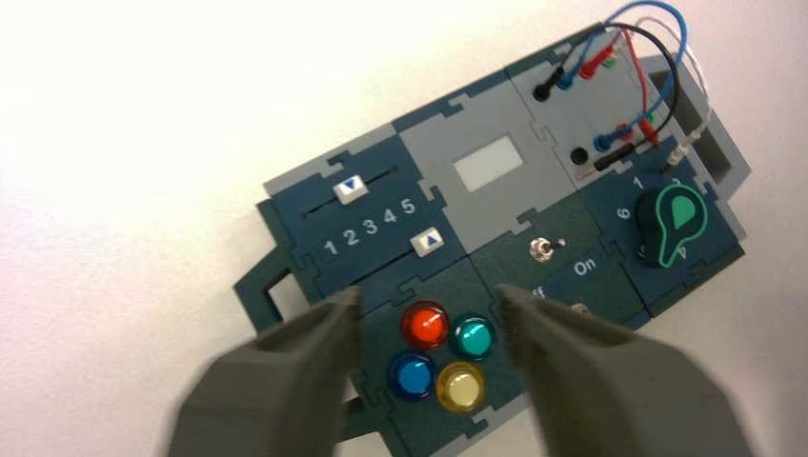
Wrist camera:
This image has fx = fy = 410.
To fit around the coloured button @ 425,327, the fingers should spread 1.3 inches.
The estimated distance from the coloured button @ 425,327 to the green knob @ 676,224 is 7.6 inches.
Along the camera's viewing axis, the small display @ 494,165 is 11.9 inches out.
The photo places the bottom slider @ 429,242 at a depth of 10.7 inches.
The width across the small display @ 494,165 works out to 1.0 inches.
